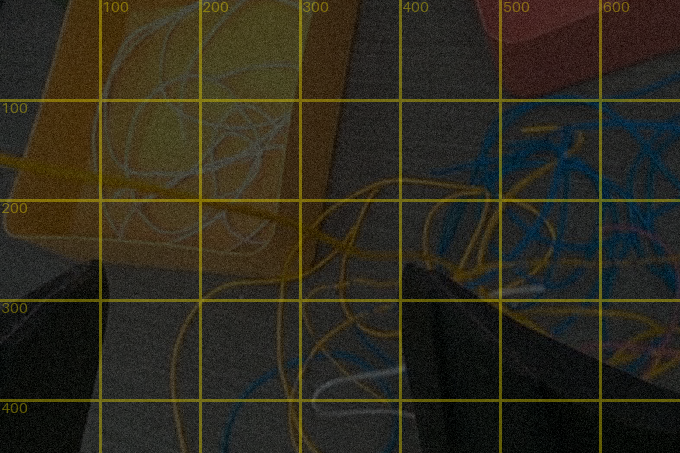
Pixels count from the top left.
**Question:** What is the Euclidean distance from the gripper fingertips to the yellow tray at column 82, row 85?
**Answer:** I'd put it at 0.343 m.

